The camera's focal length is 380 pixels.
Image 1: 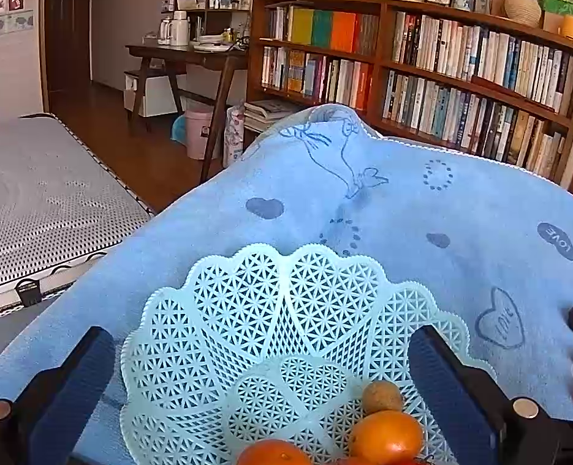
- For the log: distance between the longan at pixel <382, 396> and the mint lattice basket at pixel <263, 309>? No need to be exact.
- 10 cm
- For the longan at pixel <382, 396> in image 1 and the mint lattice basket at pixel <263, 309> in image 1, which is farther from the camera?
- The mint lattice basket
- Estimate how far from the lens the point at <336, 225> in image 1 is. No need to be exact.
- 39 cm
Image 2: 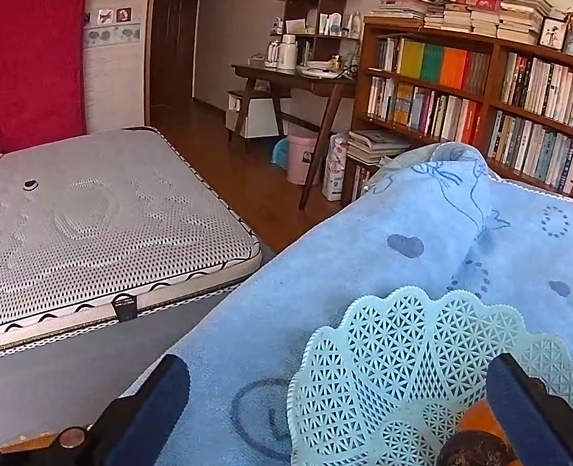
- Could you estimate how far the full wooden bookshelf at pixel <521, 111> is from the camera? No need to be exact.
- 121 cm
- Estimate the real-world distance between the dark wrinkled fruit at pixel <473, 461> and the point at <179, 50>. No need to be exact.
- 587 cm
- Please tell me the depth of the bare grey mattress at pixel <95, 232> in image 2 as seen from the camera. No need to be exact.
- 108 cm
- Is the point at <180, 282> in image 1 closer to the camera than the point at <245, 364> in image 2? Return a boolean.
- False
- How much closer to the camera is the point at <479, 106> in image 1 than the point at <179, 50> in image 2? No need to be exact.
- 376 cm
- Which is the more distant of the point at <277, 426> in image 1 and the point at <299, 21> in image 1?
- The point at <299, 21> in image 1
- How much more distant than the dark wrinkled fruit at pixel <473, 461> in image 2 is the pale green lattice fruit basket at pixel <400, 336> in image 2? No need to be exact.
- 9 cm
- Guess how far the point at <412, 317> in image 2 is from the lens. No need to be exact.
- 24 cm
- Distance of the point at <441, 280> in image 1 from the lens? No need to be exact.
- 34 cm
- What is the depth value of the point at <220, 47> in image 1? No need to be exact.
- 192 cm
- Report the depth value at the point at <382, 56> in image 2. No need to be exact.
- 185 cm
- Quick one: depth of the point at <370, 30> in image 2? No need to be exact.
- 179 cm
